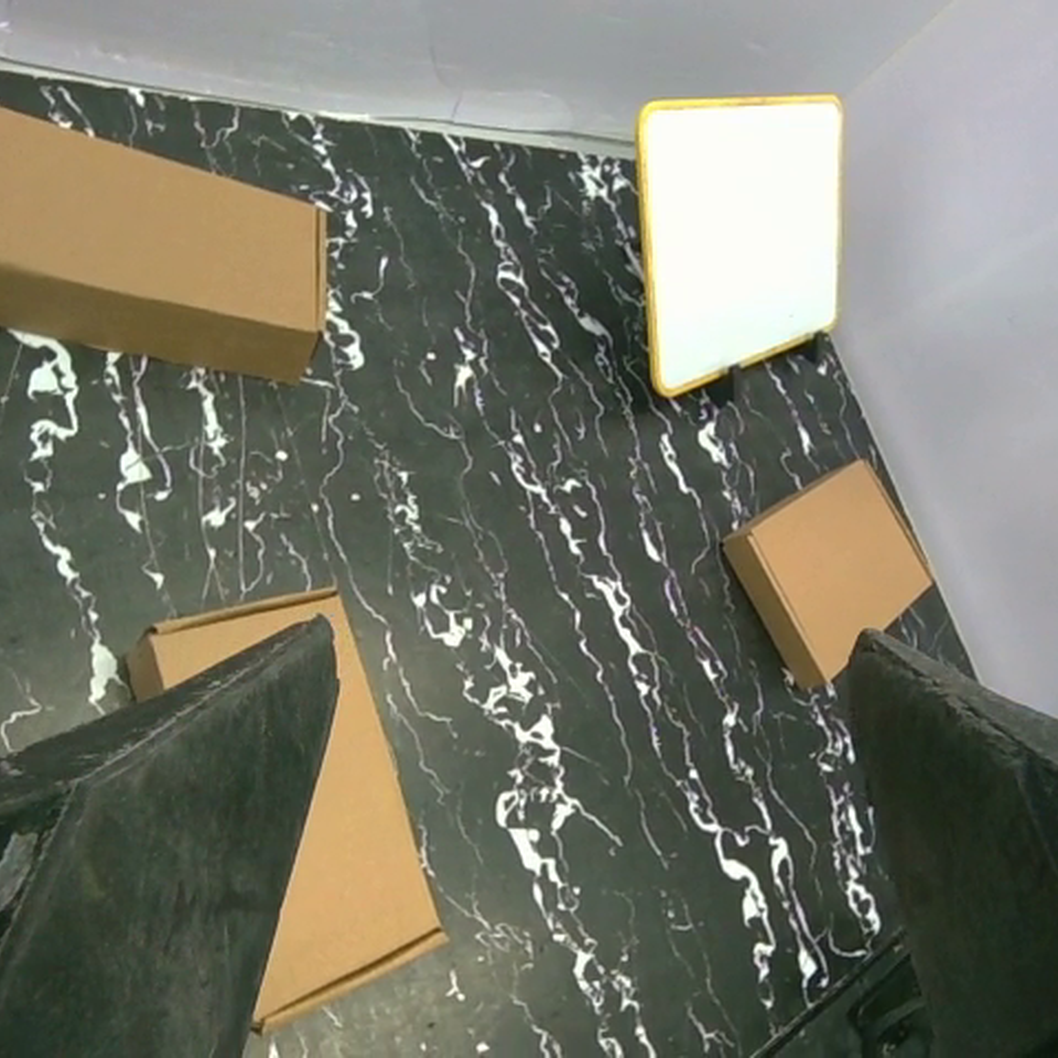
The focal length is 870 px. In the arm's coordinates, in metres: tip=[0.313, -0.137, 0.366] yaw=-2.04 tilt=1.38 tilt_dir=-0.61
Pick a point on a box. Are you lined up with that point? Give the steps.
Box: at (76, 236)
Where the gripper would land if lowered straight down: (161, 839)
Error right in the image ~ -0.112 m
Error up in the image ~ 0.273 m
Image right, in the arm's axes = (cos(yaw), sin(yaw)) = (cos(-2.04), sin(-2.04)) = (-0.452, -0.892)
Image up, in the arm's axes = (-sin(yaw), cos(yaw)) = (0.892, -0.452)
Move = error right * image right + error up * image up = -0.112 * (-0.452, -0.892) + 0.273 * (0.892, -0.452) = (0.294, -0.023) m
Goal = tip + move = (0.313, -0.137) + (0.294, -0.023) = (0.607, -0.160) m
Distance to move = sqrt(0.294**2 + (-0.023)**2) = 0.295 m
Lined up (within 0.02 m)? 0.295 >= 0.02, so no
